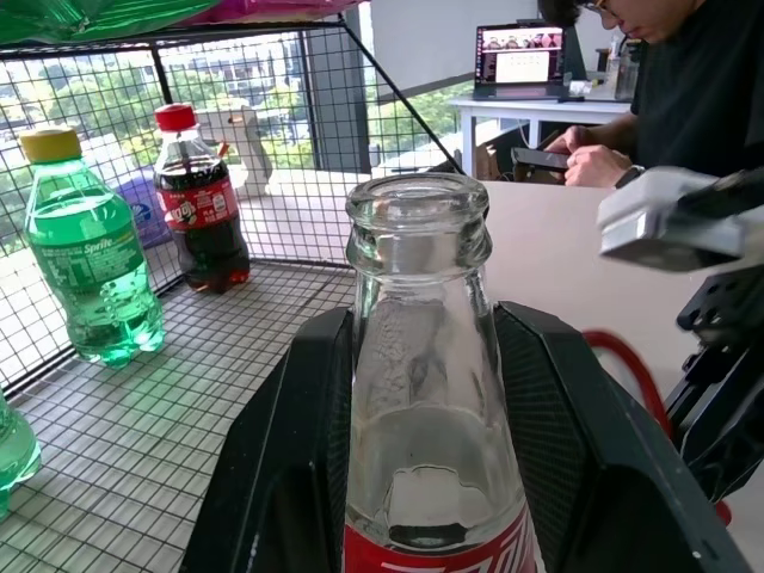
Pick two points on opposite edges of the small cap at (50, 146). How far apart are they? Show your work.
Real size: about 2.0 cm
Edge pixels: (47, 128), (53, 162)
Apparent size = sqrt((53 - 47)^2 + (162 - 128)^2) = 35 px
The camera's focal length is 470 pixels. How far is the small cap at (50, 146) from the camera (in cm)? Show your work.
Depth = focal length * real size / apparent size = 470 * 2.0 / 35 = 26.9 cm
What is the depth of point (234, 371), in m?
0.320
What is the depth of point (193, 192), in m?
0.370
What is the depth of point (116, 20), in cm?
14.2
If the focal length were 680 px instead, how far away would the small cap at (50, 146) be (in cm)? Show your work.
Depth = focal length * real size / apparent size = 680 * 2.0 / 35 = 38.9 cm
